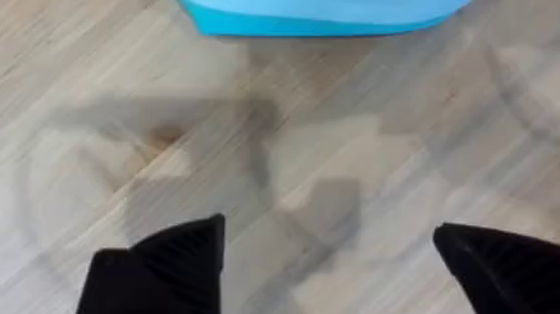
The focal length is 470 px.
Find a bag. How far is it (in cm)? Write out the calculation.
Position in the image: (333, 0)
Edges: (181, 3), (468, 3)
Size in the image = 468 - 181 = 287 px
Real size: about 21.7 cm
Depth = focal length * real size / size in the image = 470 * 21.7 / 287 = 35.5 cm
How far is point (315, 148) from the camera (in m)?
0.387
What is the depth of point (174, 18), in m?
0.365
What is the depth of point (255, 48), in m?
0.375
